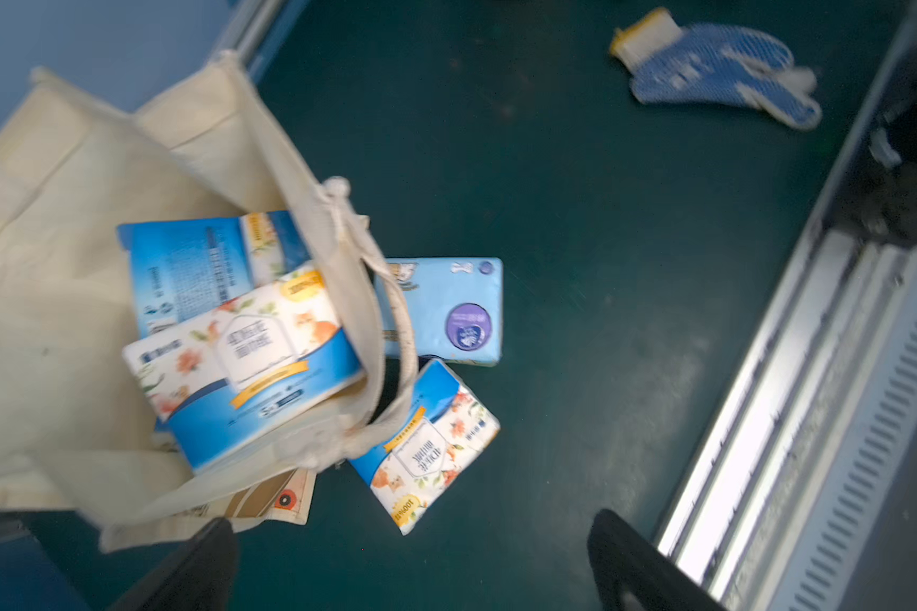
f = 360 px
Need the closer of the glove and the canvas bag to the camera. the canvas bag
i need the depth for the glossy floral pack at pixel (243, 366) 233 millimetres
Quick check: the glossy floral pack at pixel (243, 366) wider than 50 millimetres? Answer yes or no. yes
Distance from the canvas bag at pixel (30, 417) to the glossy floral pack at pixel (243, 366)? 143 millimetres
